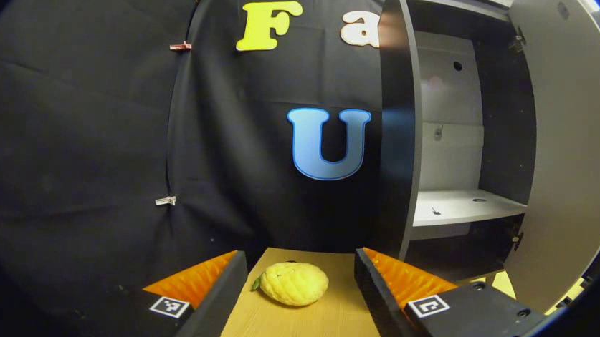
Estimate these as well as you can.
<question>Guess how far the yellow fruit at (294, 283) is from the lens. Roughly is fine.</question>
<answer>0.52m</answer>
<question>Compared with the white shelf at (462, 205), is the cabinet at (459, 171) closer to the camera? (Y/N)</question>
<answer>N</answer>
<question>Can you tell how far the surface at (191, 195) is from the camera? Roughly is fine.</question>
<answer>0.84m</answer>
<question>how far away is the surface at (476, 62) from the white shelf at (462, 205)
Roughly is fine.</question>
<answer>0.59m</answer>
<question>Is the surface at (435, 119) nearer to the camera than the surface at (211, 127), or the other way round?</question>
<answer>The surface at (435, 119)</answer>
